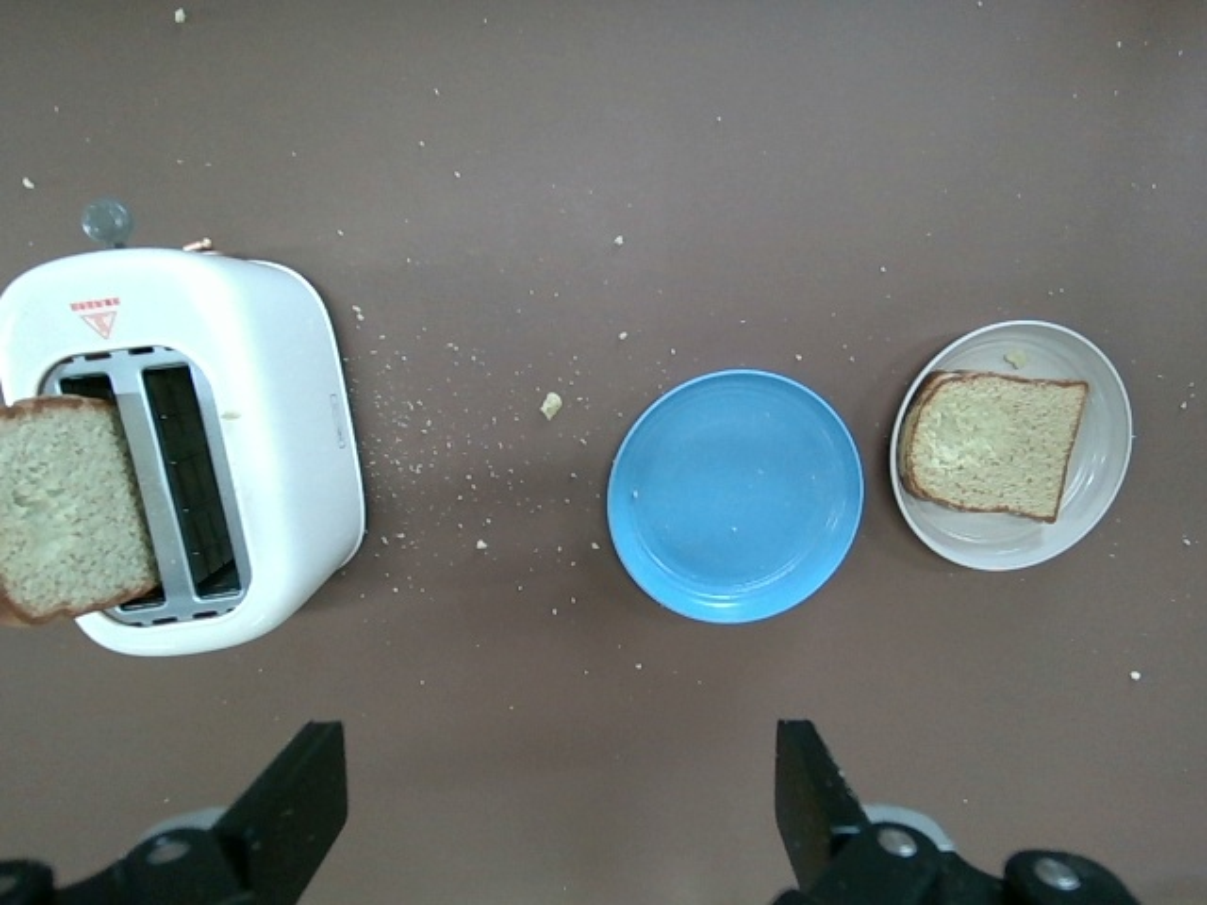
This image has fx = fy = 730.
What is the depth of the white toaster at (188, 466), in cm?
38.7
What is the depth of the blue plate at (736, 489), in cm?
55.3
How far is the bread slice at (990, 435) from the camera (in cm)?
57.2
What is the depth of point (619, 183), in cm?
53.2
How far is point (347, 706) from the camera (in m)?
0.587
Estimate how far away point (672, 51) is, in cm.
51.9
